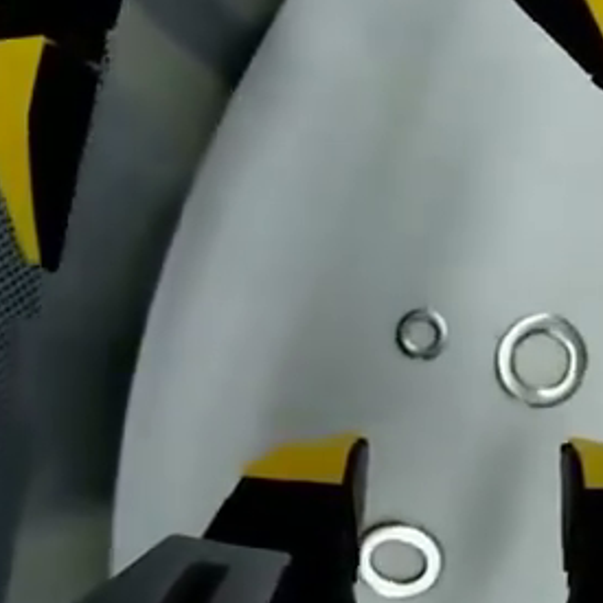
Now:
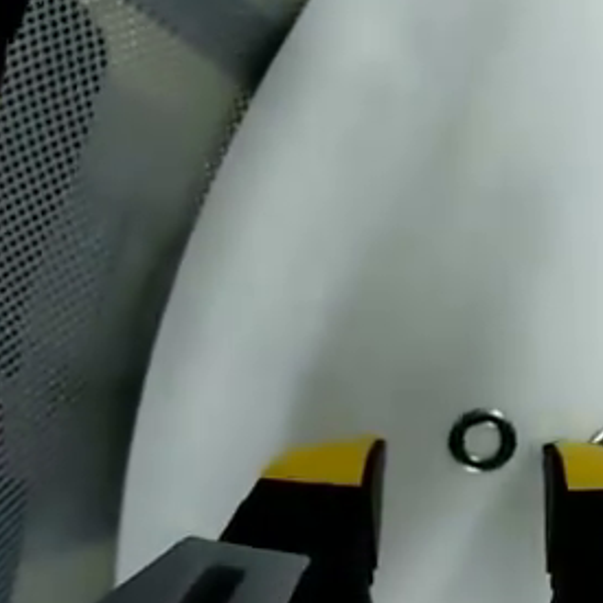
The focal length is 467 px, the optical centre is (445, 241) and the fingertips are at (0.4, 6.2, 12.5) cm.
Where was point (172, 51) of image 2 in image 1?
[160, 42]
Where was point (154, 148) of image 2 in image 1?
[150, 128]
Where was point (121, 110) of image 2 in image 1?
[123, 95]
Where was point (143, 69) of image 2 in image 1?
[138, 56]
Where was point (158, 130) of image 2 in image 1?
[151, 111]
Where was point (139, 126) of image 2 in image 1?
[138, 109]
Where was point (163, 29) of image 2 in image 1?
[154, 23]
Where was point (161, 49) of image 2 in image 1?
[153, 40]
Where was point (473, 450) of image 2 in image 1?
[413, 340]
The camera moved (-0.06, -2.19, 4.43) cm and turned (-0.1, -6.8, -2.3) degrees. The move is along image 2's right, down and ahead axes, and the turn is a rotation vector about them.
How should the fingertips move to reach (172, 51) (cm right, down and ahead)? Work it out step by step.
Same point in image 1: (160, 42)
Lens distortion: too large to triangulate
Depth ≈ 14.3 cm
Right of the camera ≈ -10.3 cm
Down from the camera ≈ -7.2 cm
Offset = (right, down, depth) − fingertips = (-10.3, -7.2, 14.3) − (0.4, 6.2, 12.5) = (-10.7, -13.4, 1.8) cm
Between the fingers? no
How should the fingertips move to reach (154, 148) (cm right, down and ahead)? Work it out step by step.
Same point in image 1: (150, 128)
Lens distortion: too large to triangulate
Depth ≈ 14.7 cm
Right of the camera ≈ -10.8 cm
Down from the camera ≈ -3.5 cm
Offset = (right, down, depth) − fingertips = (-10.8, -3.5, 14.7) − (0.4, 6.2, 12.5) = (-11.2, -9.7, 2.2) cm
Between the fingers? no
